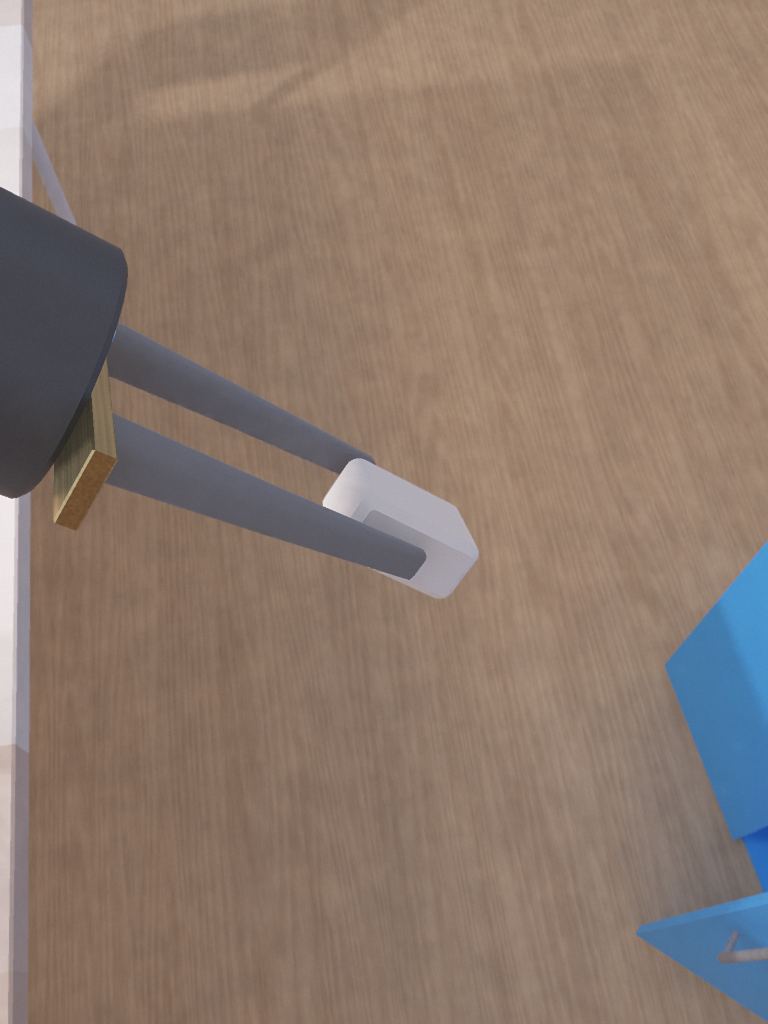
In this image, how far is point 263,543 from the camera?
1666 mm

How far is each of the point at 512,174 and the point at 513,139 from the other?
0.106m

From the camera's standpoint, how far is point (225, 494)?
245 mm

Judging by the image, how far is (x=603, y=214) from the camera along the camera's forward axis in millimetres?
2002

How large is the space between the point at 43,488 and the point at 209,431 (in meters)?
0.314

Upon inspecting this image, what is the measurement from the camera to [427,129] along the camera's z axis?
2.119m

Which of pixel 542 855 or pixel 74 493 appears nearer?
pixel 74 493

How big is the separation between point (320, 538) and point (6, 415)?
8.8cm

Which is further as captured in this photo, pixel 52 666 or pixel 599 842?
pixel 52 666

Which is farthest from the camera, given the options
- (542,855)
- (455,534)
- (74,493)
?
(542,855)

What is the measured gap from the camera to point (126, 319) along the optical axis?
1.889 metres

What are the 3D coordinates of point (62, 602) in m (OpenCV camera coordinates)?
(-0.547, 0.154, 1.620)

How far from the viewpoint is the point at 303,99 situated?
7.103 feet

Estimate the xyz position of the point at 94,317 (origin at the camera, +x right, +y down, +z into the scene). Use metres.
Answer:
(-0.069, -0.046, 0.226)

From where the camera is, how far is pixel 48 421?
0.737ft

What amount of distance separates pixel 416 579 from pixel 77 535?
1484 millimetres

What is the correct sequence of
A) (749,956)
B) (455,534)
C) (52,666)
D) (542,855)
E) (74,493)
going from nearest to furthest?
(74,493), (455,534), (749,956), (542,855), (52,666)

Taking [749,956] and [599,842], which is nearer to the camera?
[749,956]

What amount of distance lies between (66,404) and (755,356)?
1.816m

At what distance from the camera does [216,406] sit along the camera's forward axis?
303 millimetres

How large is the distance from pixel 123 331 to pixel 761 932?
969mm

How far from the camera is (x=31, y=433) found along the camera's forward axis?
0.738 ft

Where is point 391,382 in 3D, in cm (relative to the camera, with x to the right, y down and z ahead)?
(1.4, -24.7, 181.6)
